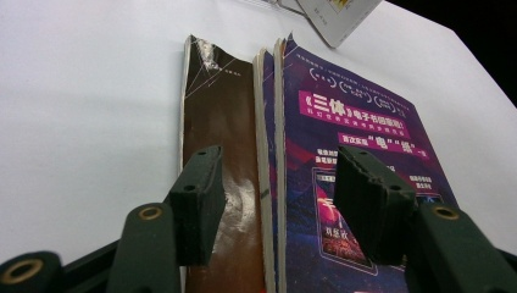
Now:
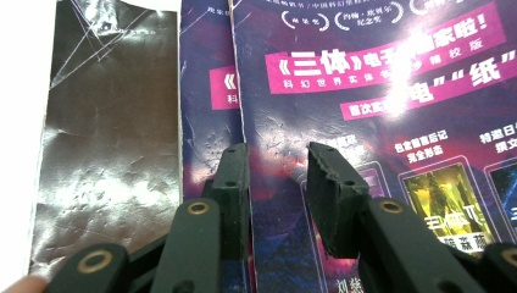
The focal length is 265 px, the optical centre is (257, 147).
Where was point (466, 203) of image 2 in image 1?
hidden
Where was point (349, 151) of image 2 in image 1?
hidden
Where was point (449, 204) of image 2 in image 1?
hidden
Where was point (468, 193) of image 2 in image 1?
hidden
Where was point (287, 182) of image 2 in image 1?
[325, 182]
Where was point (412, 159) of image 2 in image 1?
hidden
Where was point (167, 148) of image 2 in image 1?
[251, 150]
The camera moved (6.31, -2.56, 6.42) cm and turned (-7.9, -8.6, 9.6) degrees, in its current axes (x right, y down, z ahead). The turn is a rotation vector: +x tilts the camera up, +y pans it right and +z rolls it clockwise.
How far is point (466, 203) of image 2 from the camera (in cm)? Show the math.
In image 1: hidden, so can't triangulate
Depth ≈ 9.8 cm
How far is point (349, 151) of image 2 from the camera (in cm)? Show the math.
In image 1: hidden, so can't triangulate
Depth ≈ 10.8 cm
